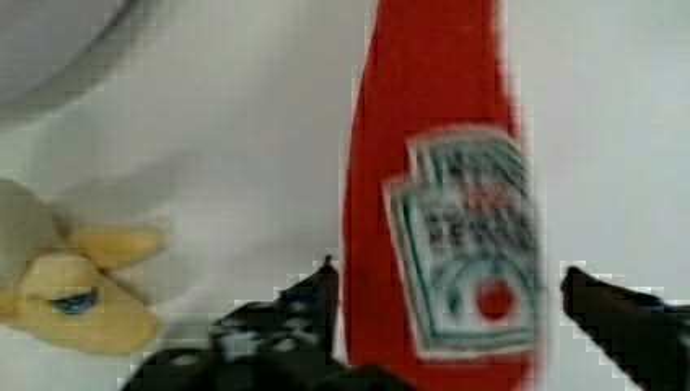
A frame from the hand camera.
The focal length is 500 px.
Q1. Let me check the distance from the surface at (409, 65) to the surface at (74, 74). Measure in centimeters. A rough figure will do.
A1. Approximately 16 cm.

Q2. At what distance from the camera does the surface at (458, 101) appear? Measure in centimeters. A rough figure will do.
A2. Looks like 17 cm.

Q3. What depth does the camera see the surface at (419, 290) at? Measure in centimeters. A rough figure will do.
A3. Roughly 16 cm.

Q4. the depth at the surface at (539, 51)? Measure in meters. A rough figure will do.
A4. It's 0.24 m away.

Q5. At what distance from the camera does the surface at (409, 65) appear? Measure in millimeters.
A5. Close to 175 mm.

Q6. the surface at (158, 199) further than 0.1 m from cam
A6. yes

